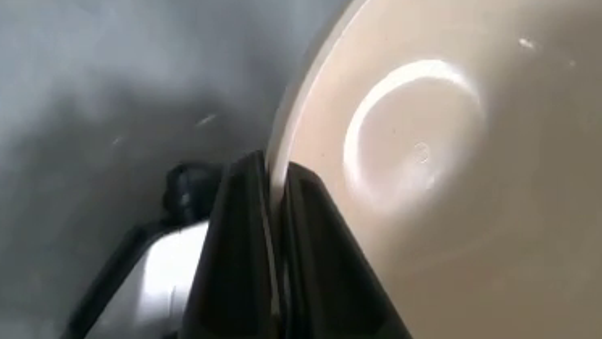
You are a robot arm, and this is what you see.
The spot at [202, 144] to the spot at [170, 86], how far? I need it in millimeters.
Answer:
My estimate is 90 millimetres.
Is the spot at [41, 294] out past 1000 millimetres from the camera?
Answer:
nope
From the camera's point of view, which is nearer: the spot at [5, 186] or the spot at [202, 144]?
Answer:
That would be the spot at [5, 186].
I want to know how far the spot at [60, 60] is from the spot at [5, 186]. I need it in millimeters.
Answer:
Roughly 169 millimetres in a straight line.
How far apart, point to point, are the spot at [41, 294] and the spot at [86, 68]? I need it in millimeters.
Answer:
approx 301 millimetres
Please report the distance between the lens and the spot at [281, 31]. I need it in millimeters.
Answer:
Maybe 750 millimetres.
